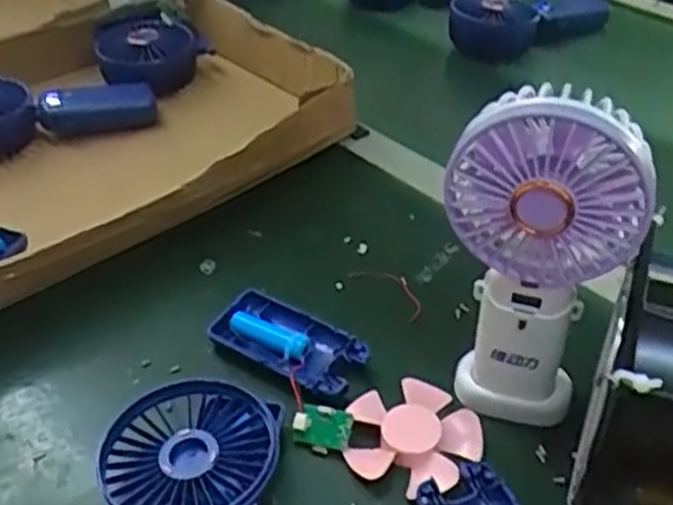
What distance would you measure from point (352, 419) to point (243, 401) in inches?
2.30

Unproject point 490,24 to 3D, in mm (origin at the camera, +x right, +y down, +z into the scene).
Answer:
(157, -232, 799)

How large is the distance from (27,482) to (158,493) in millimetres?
76

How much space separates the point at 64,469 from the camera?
0.41 meters

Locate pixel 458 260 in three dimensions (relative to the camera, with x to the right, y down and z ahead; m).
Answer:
(0.082, 0.005, 0.527)

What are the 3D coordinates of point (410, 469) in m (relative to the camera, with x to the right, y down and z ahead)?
(0.038, 0.111, 0.402)

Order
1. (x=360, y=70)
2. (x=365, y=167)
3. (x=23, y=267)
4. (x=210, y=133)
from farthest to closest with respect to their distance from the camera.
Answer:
1. (x=360, y=70)
2. (x=210, y=133)
3. (x=365, y=167)
4. (x=23, y=267)

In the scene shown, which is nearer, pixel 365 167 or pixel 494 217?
pixel 494 217

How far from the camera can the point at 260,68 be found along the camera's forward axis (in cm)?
71.1

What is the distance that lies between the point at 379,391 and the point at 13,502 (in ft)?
0.65

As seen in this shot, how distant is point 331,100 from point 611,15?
0.40m

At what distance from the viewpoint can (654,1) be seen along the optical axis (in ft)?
2.97

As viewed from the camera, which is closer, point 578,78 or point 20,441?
point 20,441

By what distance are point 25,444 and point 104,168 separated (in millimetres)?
279

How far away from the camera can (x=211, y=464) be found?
1.263 feet

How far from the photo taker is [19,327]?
1.641 ft

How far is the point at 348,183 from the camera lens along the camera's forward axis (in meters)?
0.58

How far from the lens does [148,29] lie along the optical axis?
2.315ft

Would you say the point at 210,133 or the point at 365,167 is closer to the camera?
the point at 365,167

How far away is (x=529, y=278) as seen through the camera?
0.37 m

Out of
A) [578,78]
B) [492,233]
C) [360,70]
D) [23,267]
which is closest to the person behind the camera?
[492,233]

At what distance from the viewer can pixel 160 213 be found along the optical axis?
52.4 centimetres

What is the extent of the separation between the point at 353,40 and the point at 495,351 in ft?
2.02
